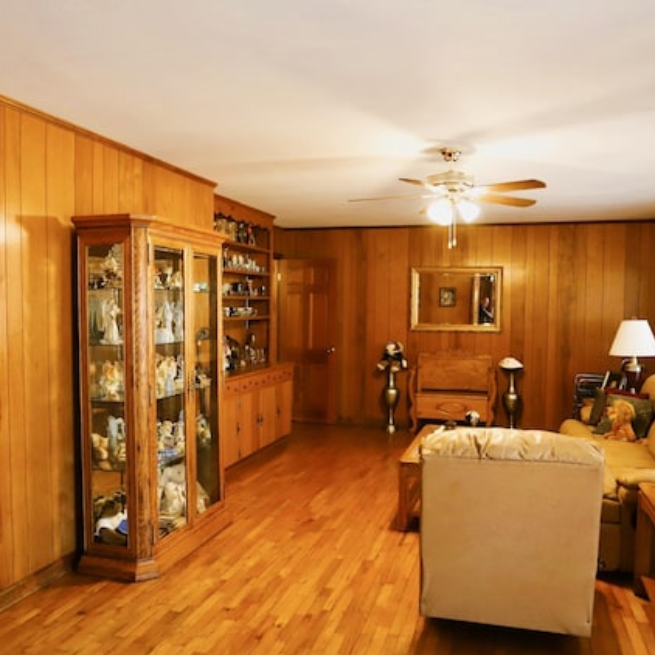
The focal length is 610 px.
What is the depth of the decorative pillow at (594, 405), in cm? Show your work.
Edge pixels: (600, 388), (590, 425)
Actual span ≈ 32.2 cm
Span in the image = √((600 − 590)² + (425 − 388)²) = 38 px
Distance from the camera = focal length × actual span / span in the image = 610 × 32.2 / 38 = 516.9 cm
